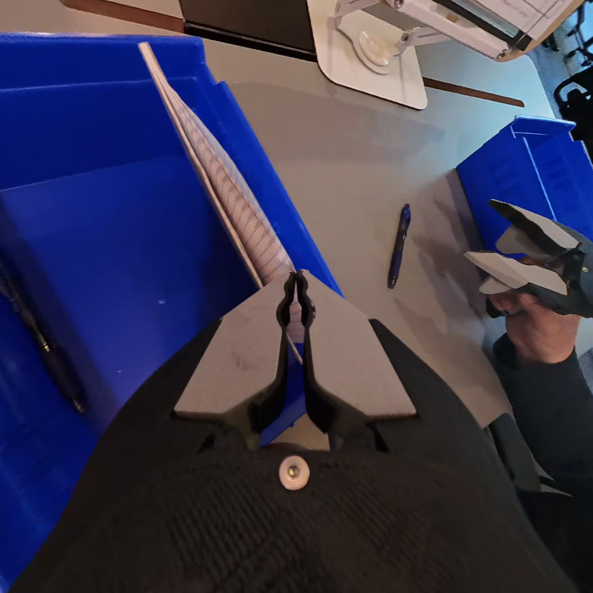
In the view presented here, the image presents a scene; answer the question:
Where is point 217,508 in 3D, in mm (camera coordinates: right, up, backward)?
(-14, -38, -45)

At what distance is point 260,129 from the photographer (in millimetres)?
315

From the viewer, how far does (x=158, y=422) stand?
62mm

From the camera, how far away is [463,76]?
53.9 centimetres

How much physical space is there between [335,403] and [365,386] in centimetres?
1.0

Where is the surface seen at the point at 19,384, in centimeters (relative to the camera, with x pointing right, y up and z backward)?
(-17.6, -5.6, -16.2)

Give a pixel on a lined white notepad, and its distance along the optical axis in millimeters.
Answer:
(220, 177), 148 millimeters

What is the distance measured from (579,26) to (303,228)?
5.85m

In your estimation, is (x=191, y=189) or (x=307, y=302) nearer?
(x=307, y=302)

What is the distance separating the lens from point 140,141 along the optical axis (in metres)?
0.23

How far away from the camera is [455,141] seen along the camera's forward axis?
1.577 feet

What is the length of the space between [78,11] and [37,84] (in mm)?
189

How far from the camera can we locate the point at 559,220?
1.636 feet

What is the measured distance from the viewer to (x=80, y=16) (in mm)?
255

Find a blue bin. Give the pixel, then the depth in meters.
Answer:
(92, 222), 0.225 meters

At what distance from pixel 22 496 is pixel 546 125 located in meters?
0.75

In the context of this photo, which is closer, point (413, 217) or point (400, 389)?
point (400, 389)

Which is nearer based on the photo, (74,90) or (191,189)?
(74,90)

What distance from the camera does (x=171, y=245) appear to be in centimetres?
24.7

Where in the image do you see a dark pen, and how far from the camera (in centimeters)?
(37, 334), 19.2 centimeters
